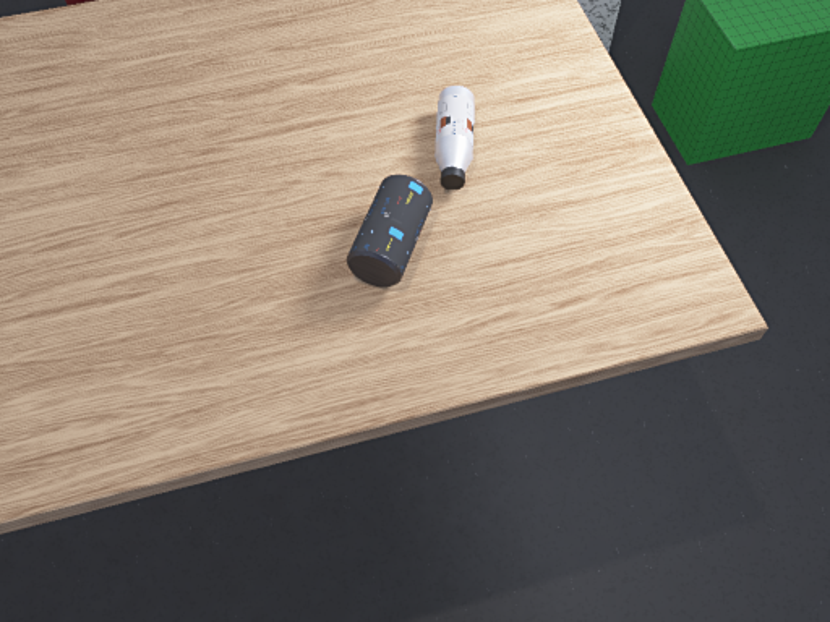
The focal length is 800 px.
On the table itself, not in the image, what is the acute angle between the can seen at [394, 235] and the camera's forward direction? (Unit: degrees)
20
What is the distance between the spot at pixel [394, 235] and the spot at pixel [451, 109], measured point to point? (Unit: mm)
220
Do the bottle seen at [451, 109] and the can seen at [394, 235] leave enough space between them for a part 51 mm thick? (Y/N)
N.
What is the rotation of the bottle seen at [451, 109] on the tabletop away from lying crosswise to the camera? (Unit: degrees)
87
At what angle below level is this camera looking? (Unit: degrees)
59
